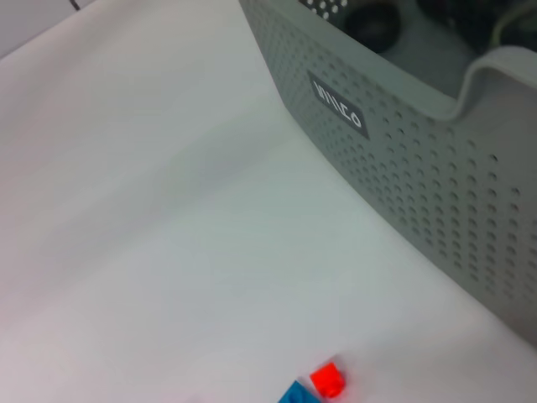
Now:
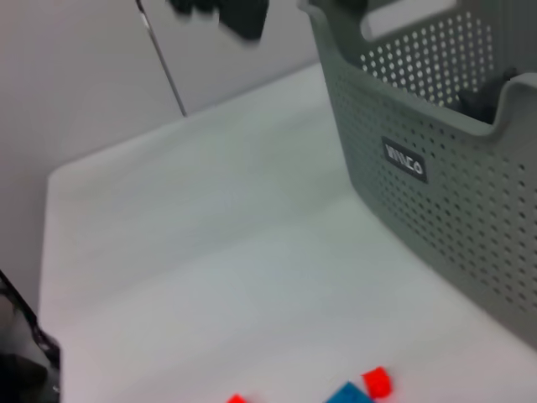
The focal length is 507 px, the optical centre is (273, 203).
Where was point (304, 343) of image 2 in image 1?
[243, 326]
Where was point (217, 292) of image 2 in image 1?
[140, 263]
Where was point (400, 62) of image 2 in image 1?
out of view
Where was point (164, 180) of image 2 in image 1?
[62, 108]
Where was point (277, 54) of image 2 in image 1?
out of view
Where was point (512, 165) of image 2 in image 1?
[480, 153]
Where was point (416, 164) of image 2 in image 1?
[353, 115]
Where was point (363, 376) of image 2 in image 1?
[312, 376]
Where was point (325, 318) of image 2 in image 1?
[265, 290]
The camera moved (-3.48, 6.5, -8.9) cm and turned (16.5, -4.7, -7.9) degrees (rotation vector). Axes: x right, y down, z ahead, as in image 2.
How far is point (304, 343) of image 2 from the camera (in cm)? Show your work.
Same point in image 1: (243, 326)
Lens distortion: small
With the camera's turn undone = (243, 326) rotated by (-16.5, 4.7, 7.9) degrees = (254, 493)
Disparity in y = 493 − 343 = 150 px
Pixels from centre = 493 − 203 = 290 px
Depth = (focal length × move down − pixels from centre × move ahead) ÷ disparity = (507 × 6.5 − 290 × (-8.9)) ÷ 150 = (3295.5 − (-2581)) ÷ 150 = 5876.5 ÷ 150 = 39.2 cm
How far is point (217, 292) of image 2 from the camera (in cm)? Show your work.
Same point in image 1: (140, 263)
Lens distortion: small
With the camera's turn undone = (140, 263) rotated by (-16.5, 4.7, 7.9) degrees = (158, 400)
Disparity in y = 400 − 292 = 108 px
Pixels from centre = 400 − 203 = 197 px
Depth = (focal length × move down − pixels from centre × move ahead) ÷ disparity = (507 × 6.5 − 197 × (-8.9)) ÷ 108 = (3295.5 − (-1753.3)) ÷ 108 = 5048.8 ÷ 108 = 46.7 cm
